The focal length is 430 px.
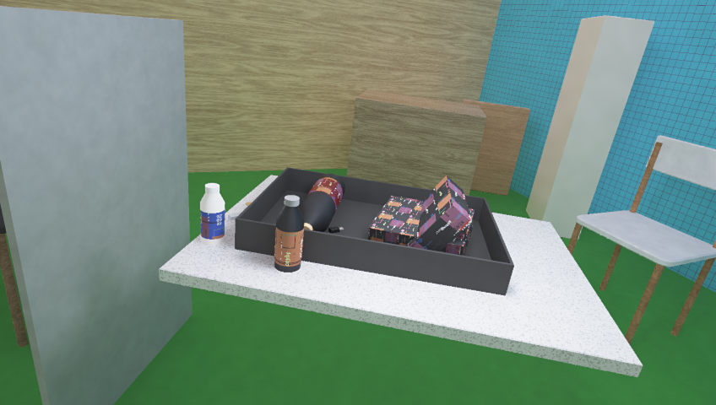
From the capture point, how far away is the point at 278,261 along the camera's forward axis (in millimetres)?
887

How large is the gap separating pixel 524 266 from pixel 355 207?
489mm

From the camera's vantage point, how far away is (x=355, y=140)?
2941 millimetres

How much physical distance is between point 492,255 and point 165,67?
107.0cm

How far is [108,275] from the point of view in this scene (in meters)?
1.172

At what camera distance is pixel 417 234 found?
3.120ft

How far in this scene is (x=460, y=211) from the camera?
0.898 metres

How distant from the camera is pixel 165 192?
137.8cm

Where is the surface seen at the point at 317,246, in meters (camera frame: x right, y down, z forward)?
(-0.089, 0.096, 0.925)

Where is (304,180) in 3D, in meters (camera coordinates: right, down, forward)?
(-0.163, -0.068, 1.298)

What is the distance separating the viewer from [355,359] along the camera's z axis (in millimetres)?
1600

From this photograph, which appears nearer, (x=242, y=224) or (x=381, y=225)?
(x=242, y=224)

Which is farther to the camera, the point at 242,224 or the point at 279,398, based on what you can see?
the point at 279,398

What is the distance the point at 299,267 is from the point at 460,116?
2.143 metres

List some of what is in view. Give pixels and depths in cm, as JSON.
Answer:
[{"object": "bottle", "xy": [289, 236], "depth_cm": 85.9}, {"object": "box", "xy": [442, 217], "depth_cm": 90.4}]

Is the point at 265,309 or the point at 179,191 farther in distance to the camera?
the point at 265,309

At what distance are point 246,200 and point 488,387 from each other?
109.4 cm

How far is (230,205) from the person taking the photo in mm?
2746
